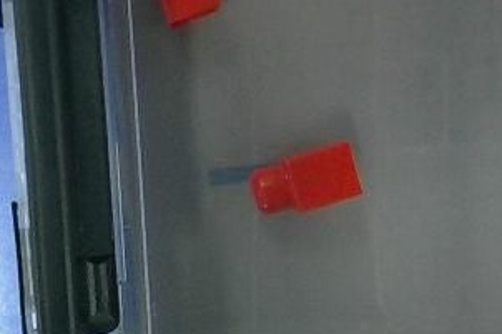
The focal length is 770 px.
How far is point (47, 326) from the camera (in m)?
0.290
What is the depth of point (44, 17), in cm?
28.4
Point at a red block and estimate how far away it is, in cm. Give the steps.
Location: (318, 178)
Endpoints: (255, 197), (354, 168)
Size in pixels = sqrt((354 - 255)**2 + (197 - 168)**2) = 103 px
True size ~ 5.7 cm
Depth = focal length * true size / size in pixels = 770 * 5.7 / 103 = 42.6 cm
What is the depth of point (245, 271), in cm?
46.2
